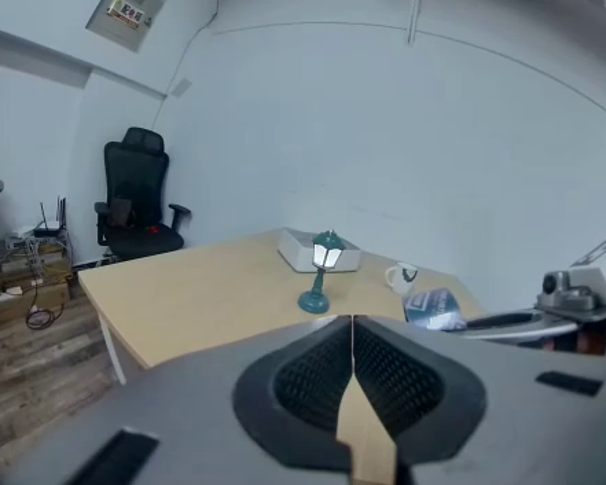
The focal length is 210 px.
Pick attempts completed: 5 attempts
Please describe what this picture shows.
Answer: The picture shows a wide-angle view, past a dark gripper, of a room with a light wooden table holding a small green lamp, a white tray or box, a mug and a shiny packet, with a black office chair behind it.
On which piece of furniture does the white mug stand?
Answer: On the light wooden table.
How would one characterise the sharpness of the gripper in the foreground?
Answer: The gripper in the foreground appears somewhat blurred.
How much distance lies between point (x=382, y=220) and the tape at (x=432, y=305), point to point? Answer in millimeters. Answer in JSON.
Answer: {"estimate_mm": 923}
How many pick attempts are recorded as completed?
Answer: The record states that 5 attempts have been completed.
